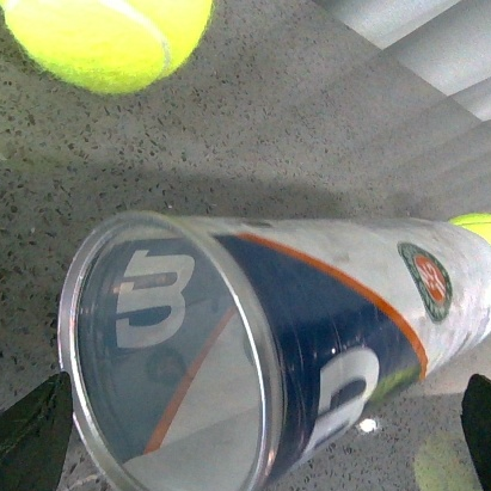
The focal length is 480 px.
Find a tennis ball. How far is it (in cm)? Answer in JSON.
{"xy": [109, 47], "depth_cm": 13.5}
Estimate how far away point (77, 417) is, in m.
0.14
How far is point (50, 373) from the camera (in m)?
0.14
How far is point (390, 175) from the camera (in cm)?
37.5
